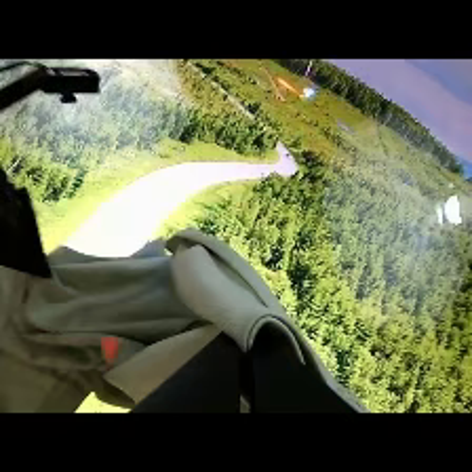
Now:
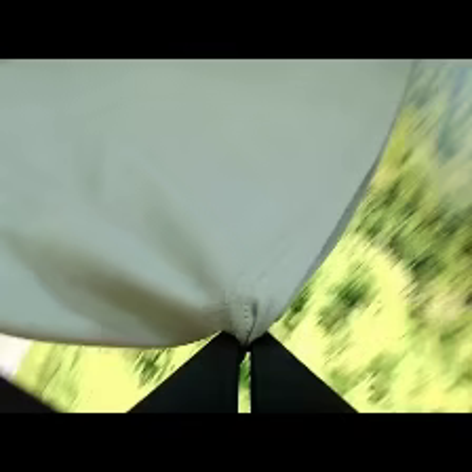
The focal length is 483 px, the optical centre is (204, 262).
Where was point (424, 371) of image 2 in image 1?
out of view
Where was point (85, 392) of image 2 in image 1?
out of view
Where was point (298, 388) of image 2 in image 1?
on the gripper
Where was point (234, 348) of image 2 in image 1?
on the gripper
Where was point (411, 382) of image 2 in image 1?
out of view
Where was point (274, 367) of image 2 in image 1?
on the gripper
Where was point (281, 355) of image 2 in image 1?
on the gripper
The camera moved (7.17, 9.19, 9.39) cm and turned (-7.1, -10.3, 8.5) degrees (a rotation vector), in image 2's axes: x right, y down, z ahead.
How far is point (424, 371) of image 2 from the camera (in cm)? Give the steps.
Same point in image 1: out of view, so can't triangulate
Depth ≈ 42.5 cm
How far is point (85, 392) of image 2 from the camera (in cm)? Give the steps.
Same point in image 1: out of view, so can't triangulate
Depth ≈ 46.1 cm
